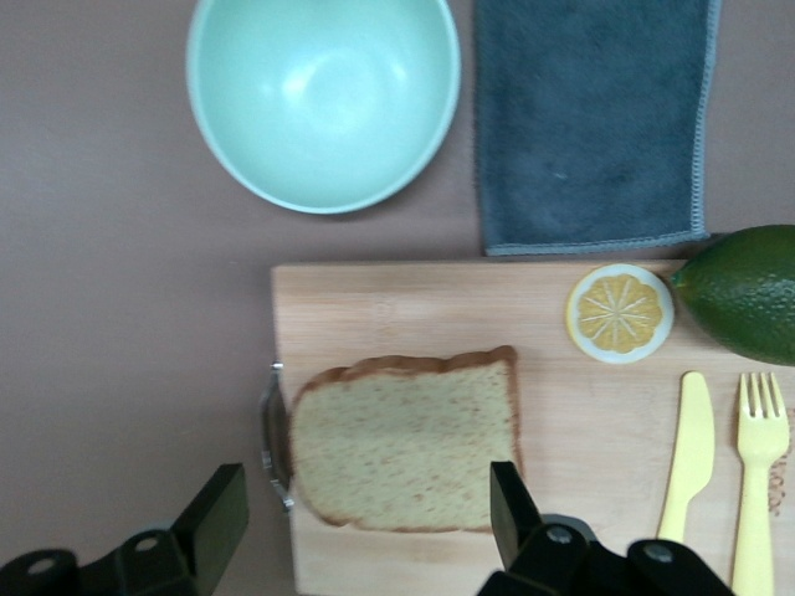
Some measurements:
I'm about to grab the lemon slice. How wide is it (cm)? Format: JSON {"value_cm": 5.8}
